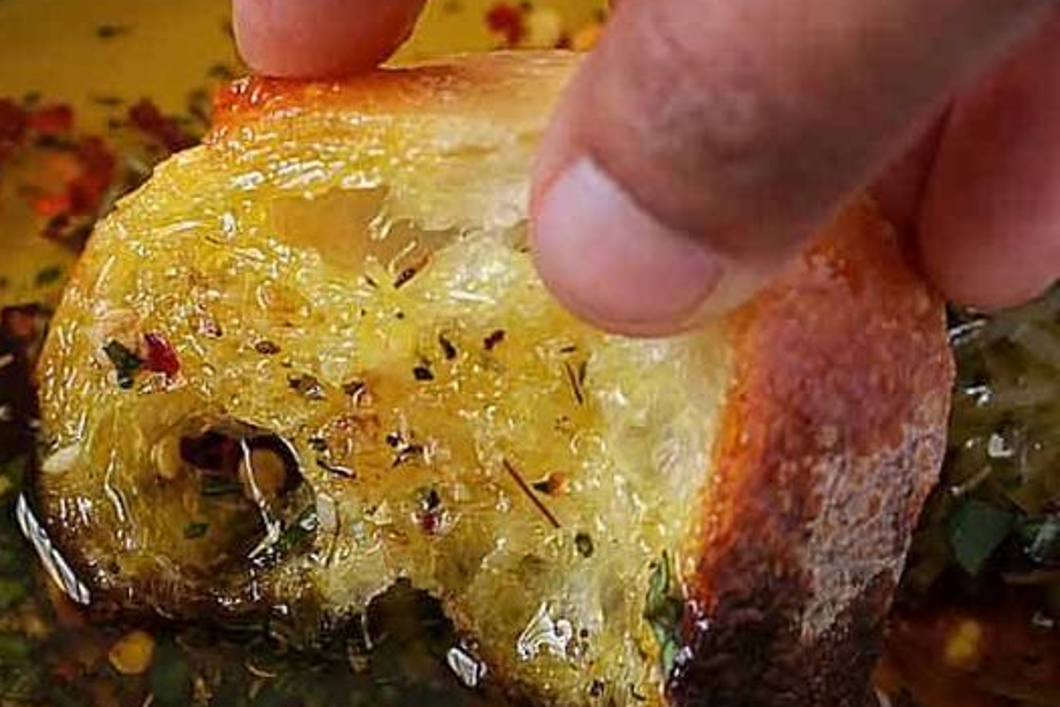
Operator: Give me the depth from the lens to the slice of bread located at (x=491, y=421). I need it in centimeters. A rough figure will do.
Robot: roughly 32 centimeters
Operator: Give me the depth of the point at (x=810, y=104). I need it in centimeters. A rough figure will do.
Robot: roughly 25 centimeters
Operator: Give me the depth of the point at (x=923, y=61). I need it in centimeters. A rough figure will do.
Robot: roughly 25 centimeters
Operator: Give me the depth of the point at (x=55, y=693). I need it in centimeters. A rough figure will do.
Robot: roughly 32 centimeters
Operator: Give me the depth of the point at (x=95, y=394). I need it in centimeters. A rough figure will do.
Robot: roughly 33 centimeters
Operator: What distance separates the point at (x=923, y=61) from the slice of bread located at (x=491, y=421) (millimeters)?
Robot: roughly 75 millimeters
